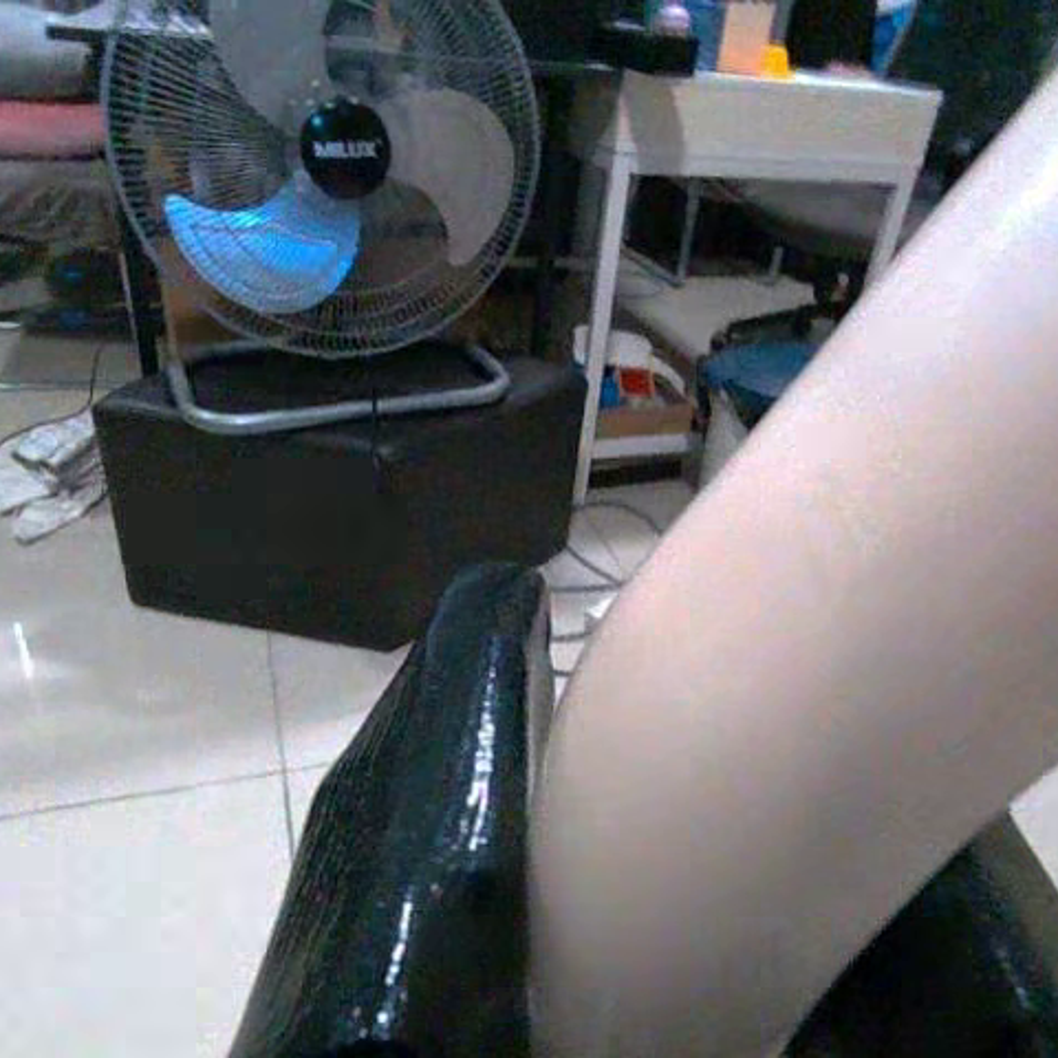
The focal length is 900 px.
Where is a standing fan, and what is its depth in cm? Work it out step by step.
Location: (320, 175)
Opposite edges: (115, 180), (534, 180)
Apparent size = 534 - 115 = 419 px
Actual size: about 41.5 cm
Distance from the camera = focal length * actual size / apparent size = 900 * 41.5 / 419 = 89.1 cm
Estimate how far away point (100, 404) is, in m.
0.979
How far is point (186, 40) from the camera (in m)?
0.814
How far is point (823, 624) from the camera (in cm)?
6.9
